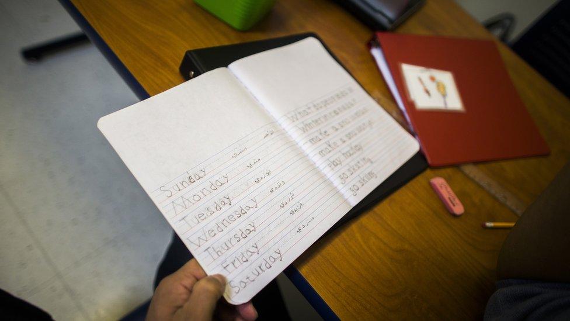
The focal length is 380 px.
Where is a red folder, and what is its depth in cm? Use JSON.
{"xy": [478, 95], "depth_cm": 63.9}
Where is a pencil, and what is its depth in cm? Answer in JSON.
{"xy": [498, 224], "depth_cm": 50.2}
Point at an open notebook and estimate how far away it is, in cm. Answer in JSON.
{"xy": [259, 159], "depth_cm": 39.6}
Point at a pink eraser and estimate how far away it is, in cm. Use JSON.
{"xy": [447, 196], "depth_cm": 49.9}
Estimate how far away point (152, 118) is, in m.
0.374
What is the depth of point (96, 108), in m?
0.875
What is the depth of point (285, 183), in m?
0.396
